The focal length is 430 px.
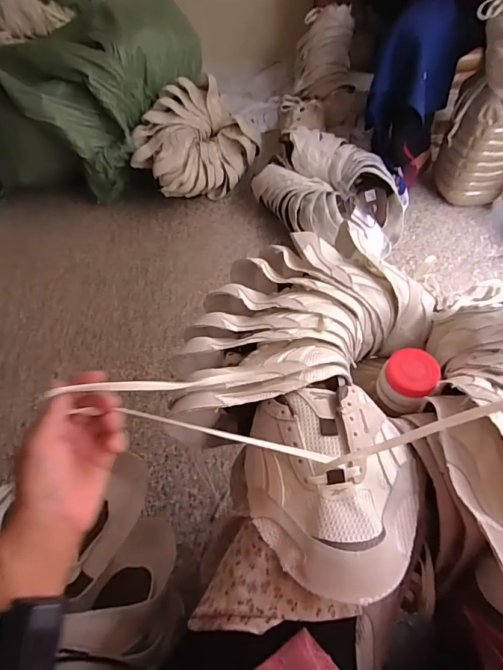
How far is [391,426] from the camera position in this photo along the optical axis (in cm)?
44.8

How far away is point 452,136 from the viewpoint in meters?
1.186

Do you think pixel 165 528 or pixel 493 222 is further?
pixel 493 222

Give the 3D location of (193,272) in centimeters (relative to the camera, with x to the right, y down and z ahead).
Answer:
(-15.9, -17.2, 118.4)

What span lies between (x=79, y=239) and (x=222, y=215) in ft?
1.421

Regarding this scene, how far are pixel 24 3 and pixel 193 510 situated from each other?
1.623 metres

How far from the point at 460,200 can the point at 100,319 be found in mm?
1072

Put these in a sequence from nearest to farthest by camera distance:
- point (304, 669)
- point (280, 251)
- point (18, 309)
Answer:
point (304, 669), point (280, 251), point (18, 309)

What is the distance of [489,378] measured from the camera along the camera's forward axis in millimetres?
441

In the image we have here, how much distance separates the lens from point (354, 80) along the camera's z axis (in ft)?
5.426

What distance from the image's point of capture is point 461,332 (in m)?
0.532

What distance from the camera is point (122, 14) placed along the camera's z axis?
1231 millimetres

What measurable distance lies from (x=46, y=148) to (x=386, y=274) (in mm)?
1160

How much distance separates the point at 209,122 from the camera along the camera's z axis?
134.1cm

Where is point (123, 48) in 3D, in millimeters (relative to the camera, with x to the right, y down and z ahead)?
(-353, -792, 1197)

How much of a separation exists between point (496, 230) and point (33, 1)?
1606 millimetres

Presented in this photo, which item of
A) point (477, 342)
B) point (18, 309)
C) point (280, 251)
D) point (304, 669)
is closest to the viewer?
point (304, 669)

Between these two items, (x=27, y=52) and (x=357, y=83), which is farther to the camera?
(x=357, y=83)

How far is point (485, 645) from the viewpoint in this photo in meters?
0.341

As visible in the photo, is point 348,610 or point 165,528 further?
point 165,528

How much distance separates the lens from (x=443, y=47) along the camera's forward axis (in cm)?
106.2

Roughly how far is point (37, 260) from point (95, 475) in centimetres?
103.1

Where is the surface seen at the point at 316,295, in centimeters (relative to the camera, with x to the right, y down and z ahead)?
(8.5, -5.1, 56.5)
